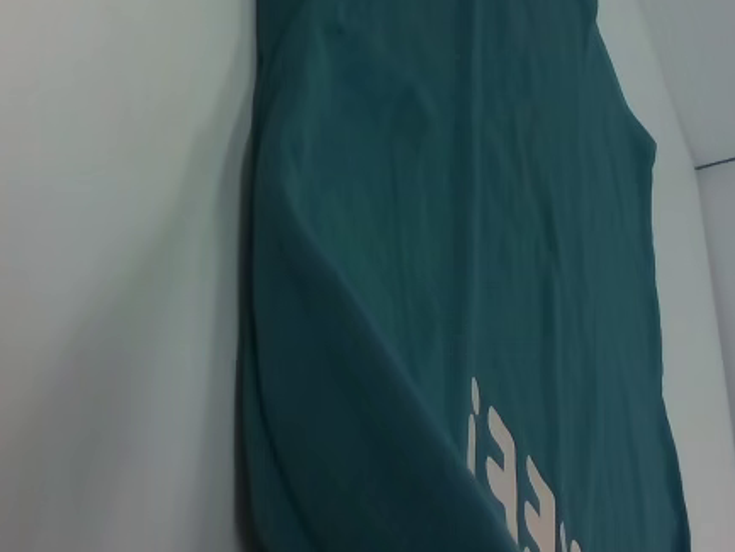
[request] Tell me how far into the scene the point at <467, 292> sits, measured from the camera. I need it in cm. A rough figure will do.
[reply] 38
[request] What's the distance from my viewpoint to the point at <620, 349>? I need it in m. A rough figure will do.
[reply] 0.62
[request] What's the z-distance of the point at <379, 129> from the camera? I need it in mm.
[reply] 334
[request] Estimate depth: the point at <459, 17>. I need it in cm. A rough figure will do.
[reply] 46
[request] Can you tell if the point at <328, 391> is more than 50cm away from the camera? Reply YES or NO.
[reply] NO
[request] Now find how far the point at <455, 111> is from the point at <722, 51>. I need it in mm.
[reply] 781
